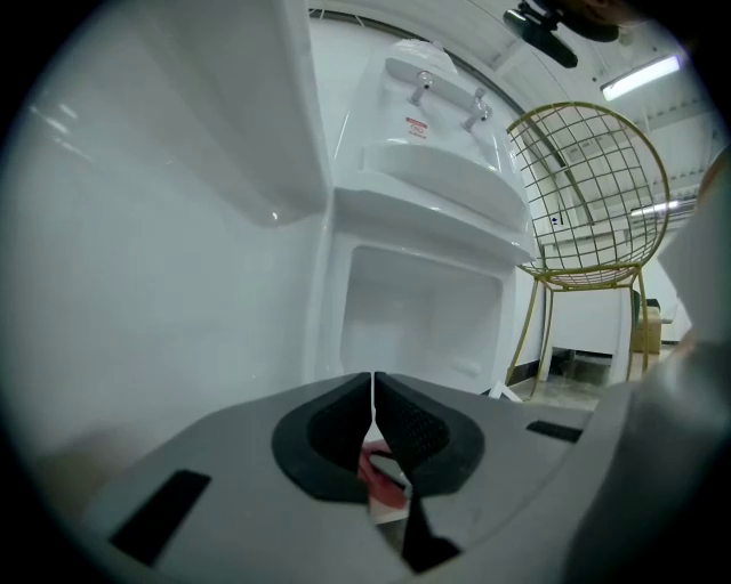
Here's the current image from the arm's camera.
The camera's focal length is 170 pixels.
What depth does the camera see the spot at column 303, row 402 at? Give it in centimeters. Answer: Roughly 6.8 cm from the viewpoint.
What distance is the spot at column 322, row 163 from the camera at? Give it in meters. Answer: About 0.088 m.
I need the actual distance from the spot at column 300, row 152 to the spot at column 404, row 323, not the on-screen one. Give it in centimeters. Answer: About 33.2 cm.
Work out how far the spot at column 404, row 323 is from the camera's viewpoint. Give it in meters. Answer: Its depth is about 0.351 m.
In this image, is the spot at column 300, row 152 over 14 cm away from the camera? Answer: No.
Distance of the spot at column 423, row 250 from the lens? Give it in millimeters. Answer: Somewhere near 187 mm.
